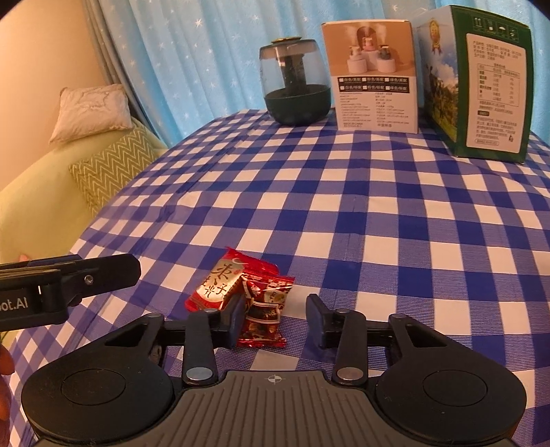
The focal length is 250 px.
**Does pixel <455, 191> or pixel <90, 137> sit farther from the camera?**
Pixel <90, 137> is the farther one.

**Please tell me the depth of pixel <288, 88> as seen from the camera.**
Around 16.1 inches.

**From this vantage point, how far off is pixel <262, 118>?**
It's 20.3 inches away.

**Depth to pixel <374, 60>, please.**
Estimated at 11.1 inches.

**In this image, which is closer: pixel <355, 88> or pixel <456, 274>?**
Should be pixel <456, 274>.

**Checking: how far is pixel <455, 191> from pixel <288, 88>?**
I'd say 13.2 inches.

